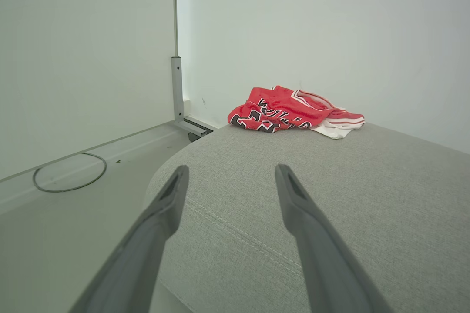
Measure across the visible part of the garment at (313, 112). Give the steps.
True size: about 27.9 cm
Edge pixels: (239, 106), (363, 117)
Size in the image = sqrt((363 - 239)^2 + (117 - 106)^2) = 124 px
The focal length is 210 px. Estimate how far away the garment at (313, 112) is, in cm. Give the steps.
Depth = focal length * true size / size in the image = 210 * 27.9 / 124 = 47.2 cm
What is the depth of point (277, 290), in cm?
22.8
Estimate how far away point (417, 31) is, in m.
0.55
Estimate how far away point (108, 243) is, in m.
0.56
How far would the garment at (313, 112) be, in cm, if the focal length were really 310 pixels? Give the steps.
Depth = focal length * true size / size in the image = 310 * 27.9 / 124 = 69.8 cm
